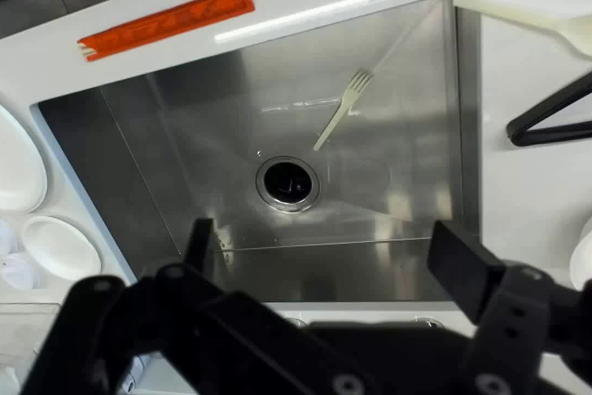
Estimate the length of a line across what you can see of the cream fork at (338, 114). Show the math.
True size: about 15.4 cm
Opposite edges: (316, 150), (366, 70)
Size in pixels = sqrt((366 - 316)^2 + (150 - 70)^2) = 94 px
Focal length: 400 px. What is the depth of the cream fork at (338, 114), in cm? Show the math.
Distance = focal length * true size / size in pixels = 400 * 15.4 / 94 = 65.5 cm
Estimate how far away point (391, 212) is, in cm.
70.9
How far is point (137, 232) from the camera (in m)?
0.816
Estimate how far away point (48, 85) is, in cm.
53.3
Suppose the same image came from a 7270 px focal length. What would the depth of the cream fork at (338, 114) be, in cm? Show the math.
Distance = focal length * true size / size in pixels = 7270 * 15.4 / 94 = 1191.0 cm
